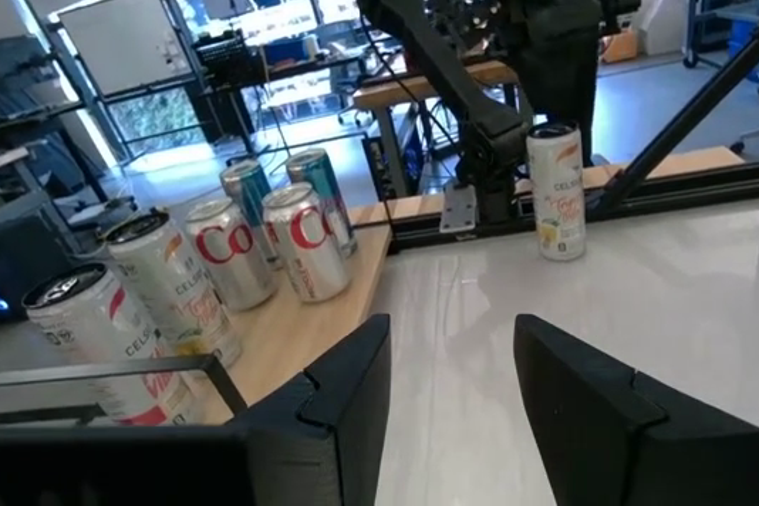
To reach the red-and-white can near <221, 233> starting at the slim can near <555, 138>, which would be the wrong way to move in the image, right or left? Right.
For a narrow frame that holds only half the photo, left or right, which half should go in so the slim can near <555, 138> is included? Right.
